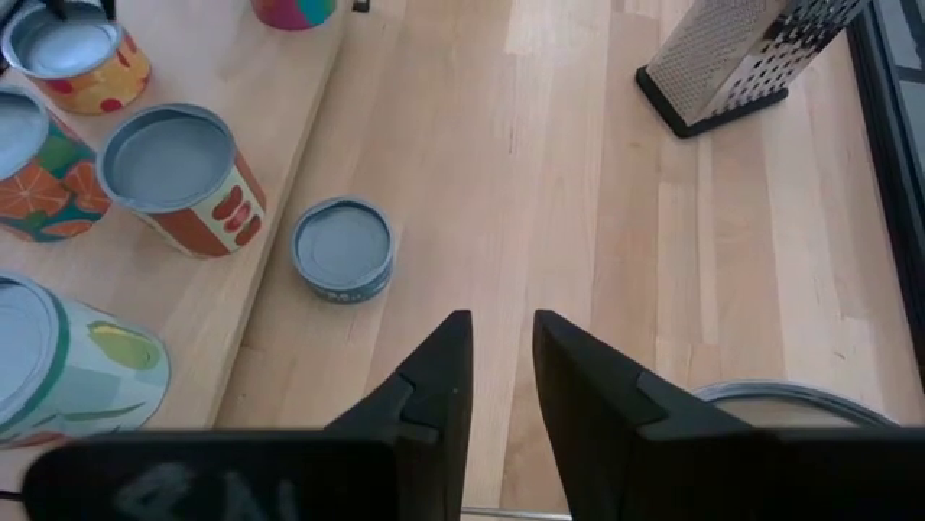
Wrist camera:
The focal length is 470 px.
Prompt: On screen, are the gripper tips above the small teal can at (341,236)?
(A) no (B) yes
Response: A

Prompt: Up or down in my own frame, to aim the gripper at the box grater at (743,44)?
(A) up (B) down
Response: A

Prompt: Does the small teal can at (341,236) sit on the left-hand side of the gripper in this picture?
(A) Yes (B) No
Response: A

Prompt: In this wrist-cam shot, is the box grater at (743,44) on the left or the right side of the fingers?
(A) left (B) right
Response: B

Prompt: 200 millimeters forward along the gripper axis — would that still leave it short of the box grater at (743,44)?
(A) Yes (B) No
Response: A

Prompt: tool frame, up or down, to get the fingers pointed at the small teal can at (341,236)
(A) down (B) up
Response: A

